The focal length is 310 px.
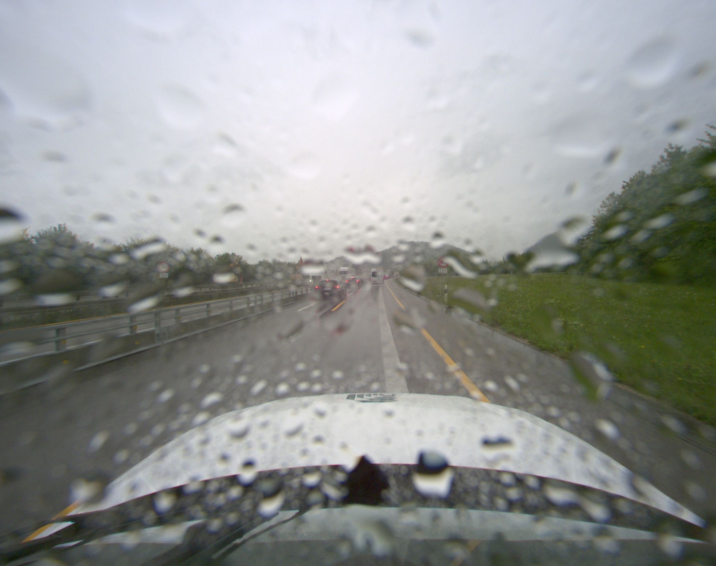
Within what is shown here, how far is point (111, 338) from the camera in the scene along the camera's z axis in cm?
660

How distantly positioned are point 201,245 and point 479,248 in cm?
1864

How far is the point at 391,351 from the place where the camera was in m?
6.38

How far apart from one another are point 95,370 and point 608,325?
1295 centimetres

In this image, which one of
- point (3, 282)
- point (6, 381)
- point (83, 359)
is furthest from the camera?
point (3, 282)

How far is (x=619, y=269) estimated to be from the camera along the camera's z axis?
31.3m

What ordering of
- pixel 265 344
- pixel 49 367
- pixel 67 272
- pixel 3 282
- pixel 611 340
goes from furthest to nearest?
pixel 67 272 → pixel 3 282 → pixel 265 344 → pixel 611 340 → pixel 49 367

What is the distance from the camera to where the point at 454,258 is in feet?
65.5

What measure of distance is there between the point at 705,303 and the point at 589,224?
4231cm

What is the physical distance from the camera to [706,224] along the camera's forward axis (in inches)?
746

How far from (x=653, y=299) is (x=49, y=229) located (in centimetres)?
5748

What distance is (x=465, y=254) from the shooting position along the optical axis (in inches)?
775

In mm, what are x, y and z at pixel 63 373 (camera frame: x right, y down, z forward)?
(-4803, 1457, 5243)

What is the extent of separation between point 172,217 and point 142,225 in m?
1.71

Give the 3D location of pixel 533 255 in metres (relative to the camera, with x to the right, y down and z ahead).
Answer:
(41.99, -6.52, 71.74)

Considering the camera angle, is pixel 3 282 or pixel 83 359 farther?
pixel 3 282

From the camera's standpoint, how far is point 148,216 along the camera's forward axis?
19824mm

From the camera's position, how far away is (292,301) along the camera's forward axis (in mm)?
18666

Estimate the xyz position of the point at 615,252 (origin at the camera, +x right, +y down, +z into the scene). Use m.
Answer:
(27.15, -3.17, 31.51)

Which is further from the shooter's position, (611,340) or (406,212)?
(406,212)

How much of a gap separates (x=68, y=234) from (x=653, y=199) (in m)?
63.5

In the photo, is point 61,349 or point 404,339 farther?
point 404,339

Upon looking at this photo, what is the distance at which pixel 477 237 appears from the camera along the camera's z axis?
1950 cm
